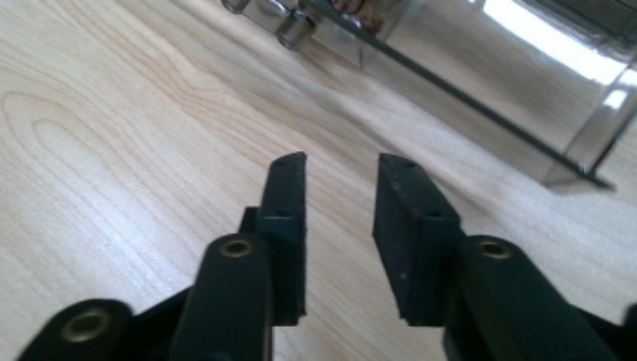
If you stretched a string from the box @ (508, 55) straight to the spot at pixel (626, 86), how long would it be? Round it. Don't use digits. five centimetres
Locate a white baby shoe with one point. can't see any white baby shoe
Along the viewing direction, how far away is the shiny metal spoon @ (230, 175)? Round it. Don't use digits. no shiny metal spoon in view
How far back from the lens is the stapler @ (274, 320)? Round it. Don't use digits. not in this picture
